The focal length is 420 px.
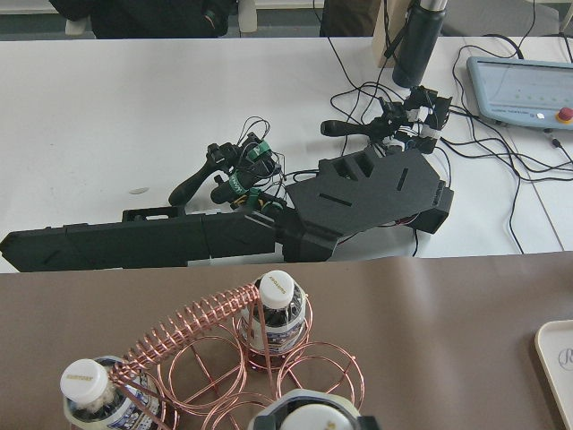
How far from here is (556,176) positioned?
2.819ft

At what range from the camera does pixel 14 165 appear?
81.0 centimetres

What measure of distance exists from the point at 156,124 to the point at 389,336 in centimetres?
63.6

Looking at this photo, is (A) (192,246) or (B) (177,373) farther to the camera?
(A) (192,246)

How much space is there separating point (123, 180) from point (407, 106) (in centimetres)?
57.4

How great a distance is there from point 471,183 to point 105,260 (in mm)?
691

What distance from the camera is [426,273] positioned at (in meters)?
0.609

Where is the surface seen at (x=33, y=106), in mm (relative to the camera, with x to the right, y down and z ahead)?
(-547, -241, 897)

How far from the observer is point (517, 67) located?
0.994 meters

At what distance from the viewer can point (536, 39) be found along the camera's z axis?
3.570 ft

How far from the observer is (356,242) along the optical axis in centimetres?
75.1

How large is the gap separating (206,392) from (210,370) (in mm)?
27

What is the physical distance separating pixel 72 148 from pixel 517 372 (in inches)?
33.92

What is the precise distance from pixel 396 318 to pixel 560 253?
292 mm

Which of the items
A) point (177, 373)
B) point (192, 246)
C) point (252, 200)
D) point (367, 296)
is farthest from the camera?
point (252, 200)

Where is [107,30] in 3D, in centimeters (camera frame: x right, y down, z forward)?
(-54.0, -56.3, 125.3)

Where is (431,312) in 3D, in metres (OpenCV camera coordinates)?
(0.202, 0.132, 0.579)

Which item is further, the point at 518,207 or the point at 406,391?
the point at 518,207

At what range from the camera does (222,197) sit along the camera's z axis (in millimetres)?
707

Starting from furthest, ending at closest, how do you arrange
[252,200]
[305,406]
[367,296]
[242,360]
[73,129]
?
[73,129] → [252,200] → [367,296] → [242,360] → [305,406]

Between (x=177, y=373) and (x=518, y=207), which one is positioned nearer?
(x=177, y=373)

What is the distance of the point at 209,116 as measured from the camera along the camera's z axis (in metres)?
0.903

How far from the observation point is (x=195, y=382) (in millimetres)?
514
